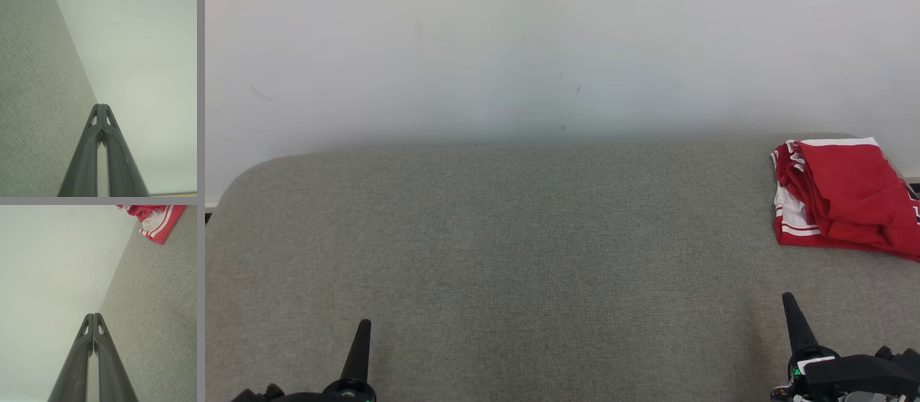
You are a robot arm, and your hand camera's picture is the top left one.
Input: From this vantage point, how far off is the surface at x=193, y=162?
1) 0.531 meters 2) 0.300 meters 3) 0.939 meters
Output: 3
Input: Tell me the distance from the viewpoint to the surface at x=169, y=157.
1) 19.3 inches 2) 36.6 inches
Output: 2
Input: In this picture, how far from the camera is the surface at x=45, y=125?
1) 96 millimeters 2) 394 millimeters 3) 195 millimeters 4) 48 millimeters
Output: 3
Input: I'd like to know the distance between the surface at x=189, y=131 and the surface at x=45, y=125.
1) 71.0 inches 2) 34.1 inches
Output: 2
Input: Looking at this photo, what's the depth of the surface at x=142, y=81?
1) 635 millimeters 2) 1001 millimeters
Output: 1
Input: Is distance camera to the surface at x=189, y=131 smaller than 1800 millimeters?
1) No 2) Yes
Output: 2
